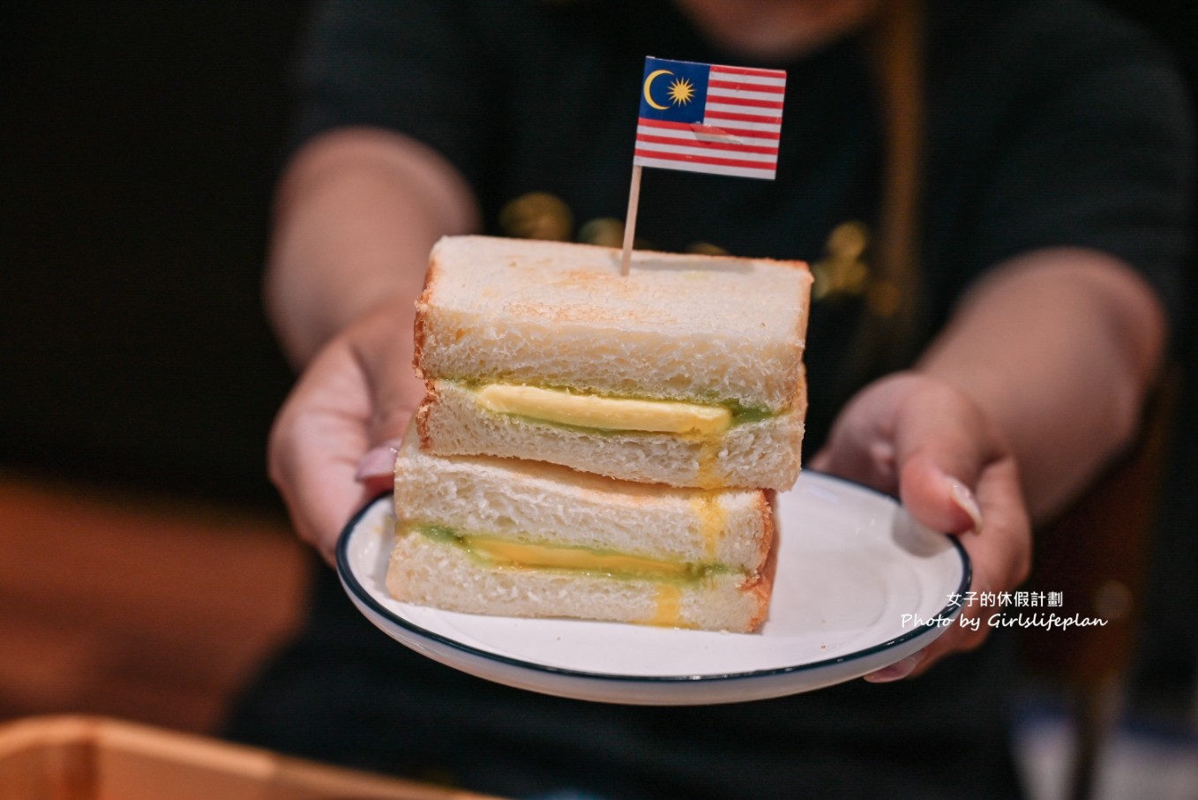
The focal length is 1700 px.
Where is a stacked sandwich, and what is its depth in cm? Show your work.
Position in the image: (599, 434)
Edge pixels: (398, 519), (800, 347)
Size in the image = √((800 - 398)² + (519 - 347)²) = 437 px
Actual size ≈ 11.6 cm
Distance from the camera = focal length · actual size / size in the image = 1700 · 11.6 / 437 = 45.1 cm
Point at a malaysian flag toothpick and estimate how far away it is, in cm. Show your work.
Position in the image: (705, 123)
Edge pixels: (632, 169), (783, 76)
Size in the image = √((783 - 632)² + (169 - 76)²) = 177 px
Actual size ≈ 4.4 cm
Distance from the camera = focal length · actual size / size in the image = 1700 · 4.4 / 177 = 42.3 cm
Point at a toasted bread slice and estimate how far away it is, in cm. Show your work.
Position in the image: (617, 358)
Edge pixels: (415, 330), (804, 384)
Size in the image = √((804 - 415)² + (384 - 330)²) = 393 px
Actual size ≈ 10.3 cm
Distance from the camera = focal length · actual size / size in the image = 1700 · 10.3 / 393 = 44.6 cm
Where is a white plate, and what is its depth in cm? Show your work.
Position in the image: (802, 643)
Edge pixels: (375, 624), (964, 591)
Size in the image = √((964 - 375)² + (624 - 591)²) = 590 px
Actual size ≈ 15.4 cm
Distance from the camera = focal length · actual size / size in the image = 1700 · 15.4 / 590 = 44.4 cm
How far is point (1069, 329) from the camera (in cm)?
61.2
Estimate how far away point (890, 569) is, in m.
0.467
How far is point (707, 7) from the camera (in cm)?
66.0
